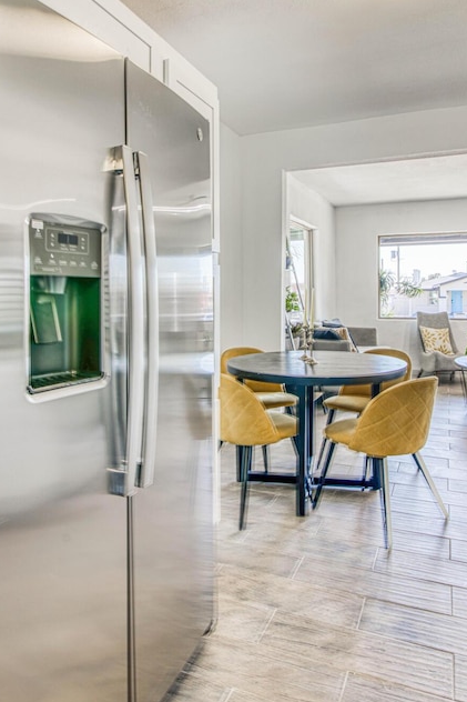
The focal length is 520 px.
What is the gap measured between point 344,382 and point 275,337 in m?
2.00

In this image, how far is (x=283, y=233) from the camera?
4556mm

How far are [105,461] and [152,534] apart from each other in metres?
0.34

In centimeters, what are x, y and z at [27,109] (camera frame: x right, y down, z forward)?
(-41, -48, 99)

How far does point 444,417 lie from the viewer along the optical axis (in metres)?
5.42

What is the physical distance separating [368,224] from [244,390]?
612cm

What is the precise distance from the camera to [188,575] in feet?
5.67

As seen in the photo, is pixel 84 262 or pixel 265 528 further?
pixel 265 528

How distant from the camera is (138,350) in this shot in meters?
1.31

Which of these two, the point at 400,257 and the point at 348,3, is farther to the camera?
the point at 400,257

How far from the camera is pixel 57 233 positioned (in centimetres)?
110

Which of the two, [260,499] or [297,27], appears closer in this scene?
[297,27]

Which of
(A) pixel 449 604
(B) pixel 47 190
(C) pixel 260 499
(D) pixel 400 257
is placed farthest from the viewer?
(D) pixel 400 257

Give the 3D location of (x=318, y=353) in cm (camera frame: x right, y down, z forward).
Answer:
(58, 0, 359)

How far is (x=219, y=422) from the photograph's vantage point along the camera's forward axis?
275 cm

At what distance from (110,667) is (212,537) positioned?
54 cm

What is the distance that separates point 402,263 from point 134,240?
293 inches

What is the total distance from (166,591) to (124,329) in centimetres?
81

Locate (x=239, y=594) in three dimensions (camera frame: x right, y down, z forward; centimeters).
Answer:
(2, 97, 228)

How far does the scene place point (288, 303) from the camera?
589 centimetres

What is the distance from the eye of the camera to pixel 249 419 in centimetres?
270

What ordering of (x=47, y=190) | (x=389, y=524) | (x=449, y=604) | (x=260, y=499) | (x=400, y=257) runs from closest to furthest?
(x=47, y=190)
(x=449, y=604)
(x=389, y=524)
(x=260, y=499)
(x=400, y=257)

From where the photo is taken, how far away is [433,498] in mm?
3289
